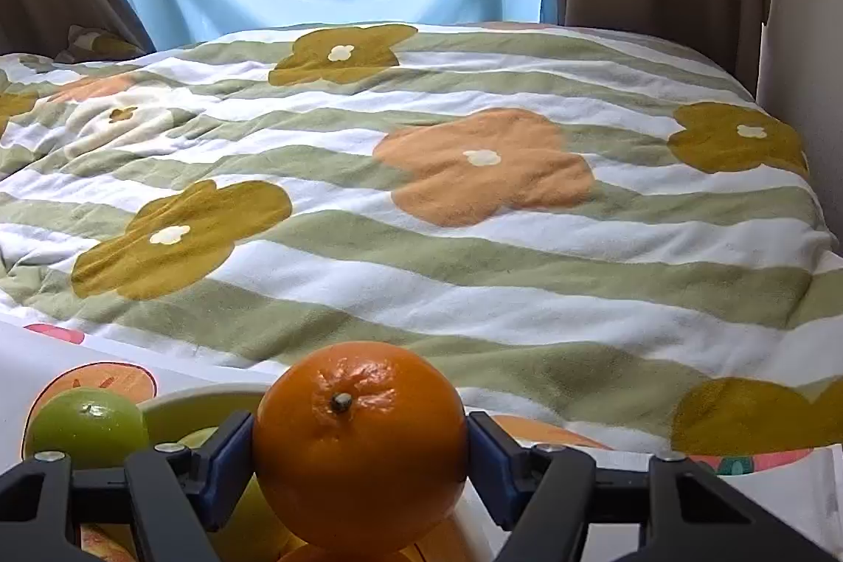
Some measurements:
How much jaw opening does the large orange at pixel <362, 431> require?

4.8cm

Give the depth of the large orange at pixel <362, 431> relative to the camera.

11.4cm

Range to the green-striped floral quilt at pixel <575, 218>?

58.0cm

